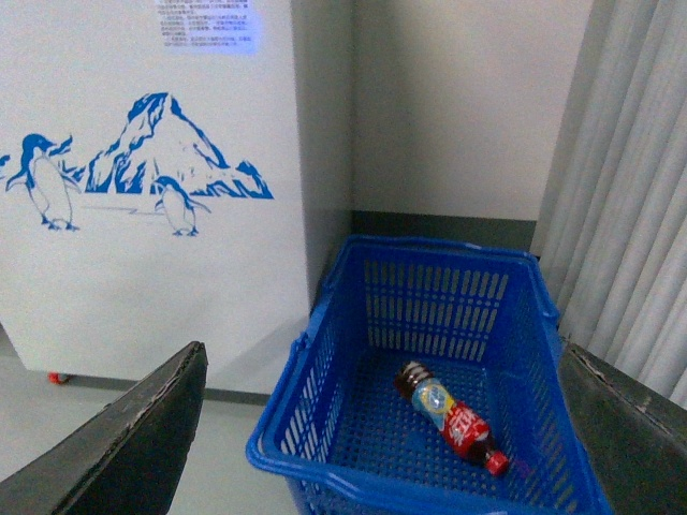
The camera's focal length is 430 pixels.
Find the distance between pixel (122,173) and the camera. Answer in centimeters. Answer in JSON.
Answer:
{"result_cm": 50.6}
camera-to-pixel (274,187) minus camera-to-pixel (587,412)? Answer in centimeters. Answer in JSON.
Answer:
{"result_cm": 41.1}
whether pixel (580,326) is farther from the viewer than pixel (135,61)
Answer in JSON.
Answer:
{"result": true}
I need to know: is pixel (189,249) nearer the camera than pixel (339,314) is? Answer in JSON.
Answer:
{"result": true}
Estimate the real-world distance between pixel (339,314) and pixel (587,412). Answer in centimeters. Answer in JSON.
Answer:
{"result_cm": 57.8}
